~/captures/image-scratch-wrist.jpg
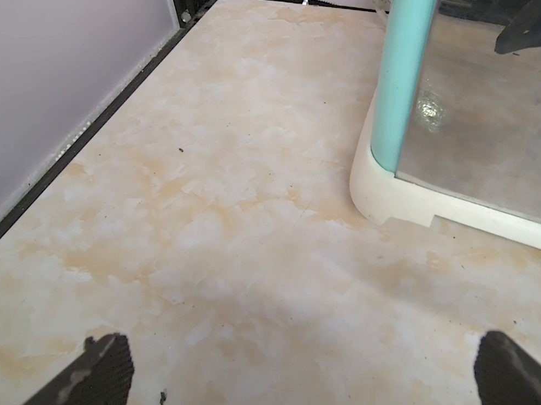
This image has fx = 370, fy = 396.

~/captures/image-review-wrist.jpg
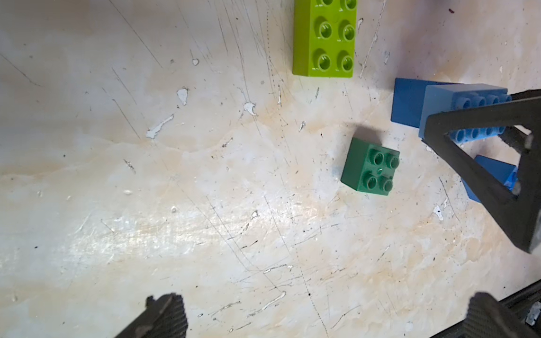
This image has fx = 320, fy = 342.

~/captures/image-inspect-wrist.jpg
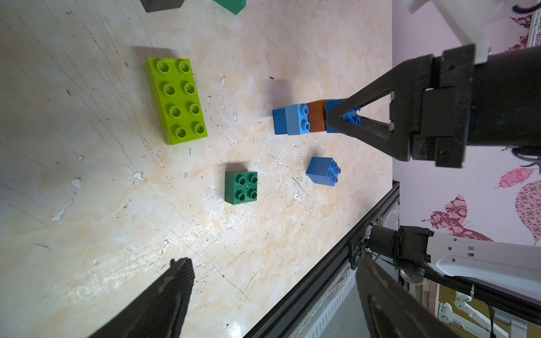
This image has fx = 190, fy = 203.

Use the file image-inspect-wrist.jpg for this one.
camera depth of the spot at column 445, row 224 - 0.639m
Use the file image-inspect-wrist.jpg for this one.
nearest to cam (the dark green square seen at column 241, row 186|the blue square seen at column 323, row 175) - the dark green square
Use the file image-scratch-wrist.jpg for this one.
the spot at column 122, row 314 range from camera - 0.200m
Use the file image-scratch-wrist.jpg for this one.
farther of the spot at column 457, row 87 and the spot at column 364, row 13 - the spot at column 364, row 13
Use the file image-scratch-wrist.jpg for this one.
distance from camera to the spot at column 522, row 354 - 0.084m
